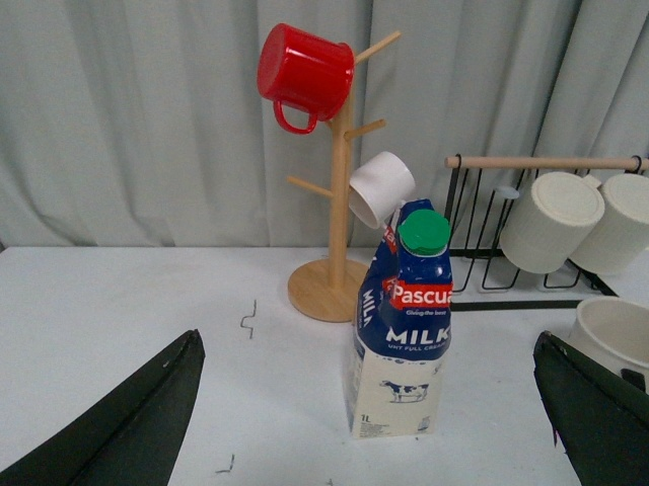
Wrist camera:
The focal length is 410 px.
If you slide a card upward over the picture from the bottom, which of the red mug or the cup disappears sooner?
Answer: The cup.
Sweeping right in the camera image, does the gripper travel toward or away from the cup?
Answer: Toward.
If I widen the canvas only on the side opposite where the cup lies relative to the gripper, do I extend the right or left edge?
Answer: Left.
Using screen coordinates where y increases downward, is the dy needed to move a cursor from the red mug to the cup positive or negative?
Answer: Positive.
